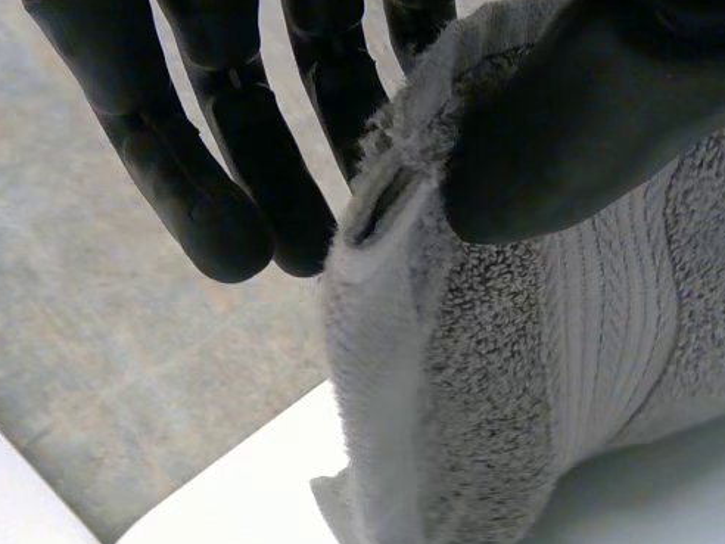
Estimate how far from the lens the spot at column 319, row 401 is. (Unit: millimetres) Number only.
619
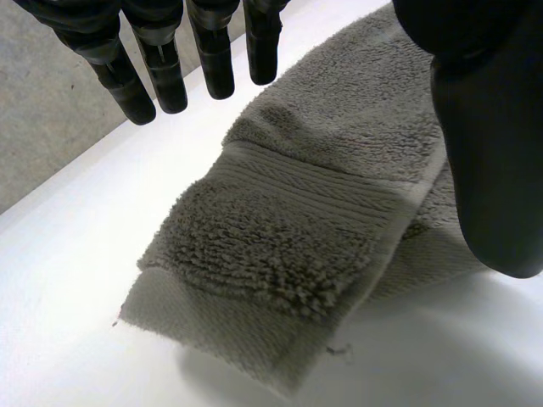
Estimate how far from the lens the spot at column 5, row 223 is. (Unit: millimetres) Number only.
513
